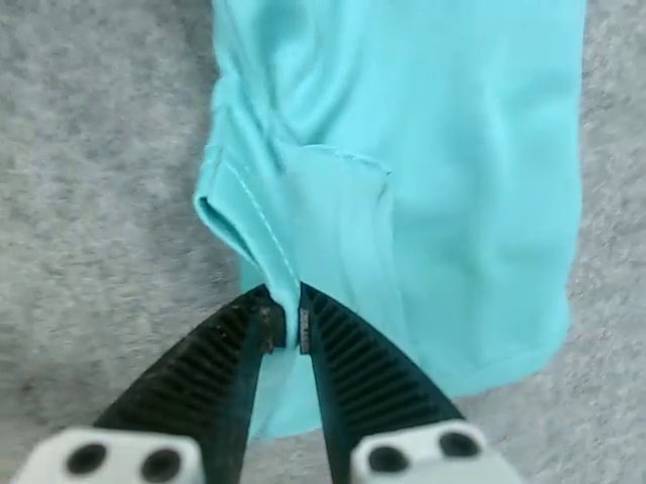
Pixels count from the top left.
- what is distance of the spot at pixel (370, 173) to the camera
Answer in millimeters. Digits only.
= 170
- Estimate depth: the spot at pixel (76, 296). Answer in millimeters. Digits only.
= 172
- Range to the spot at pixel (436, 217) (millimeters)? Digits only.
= 183
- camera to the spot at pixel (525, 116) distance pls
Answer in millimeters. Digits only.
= 175
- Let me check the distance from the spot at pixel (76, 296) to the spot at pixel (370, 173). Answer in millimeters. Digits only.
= 119
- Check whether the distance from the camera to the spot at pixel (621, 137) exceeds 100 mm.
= yep
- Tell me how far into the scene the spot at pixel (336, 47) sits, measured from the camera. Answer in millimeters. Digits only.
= 151
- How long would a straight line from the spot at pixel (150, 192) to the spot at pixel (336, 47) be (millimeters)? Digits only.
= 81
